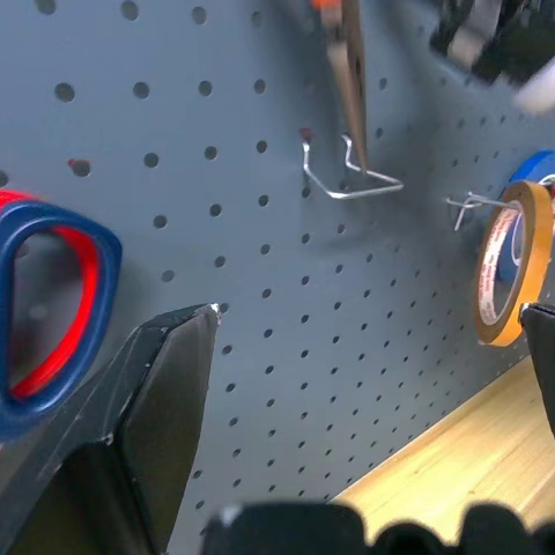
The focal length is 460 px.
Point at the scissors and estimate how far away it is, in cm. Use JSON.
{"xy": [1, 219], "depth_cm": 12.2}
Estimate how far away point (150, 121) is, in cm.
16.3
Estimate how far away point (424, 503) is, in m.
0.345
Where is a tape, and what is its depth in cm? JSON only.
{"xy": [538, 239], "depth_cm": 25.2}
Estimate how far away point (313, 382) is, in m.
0.282
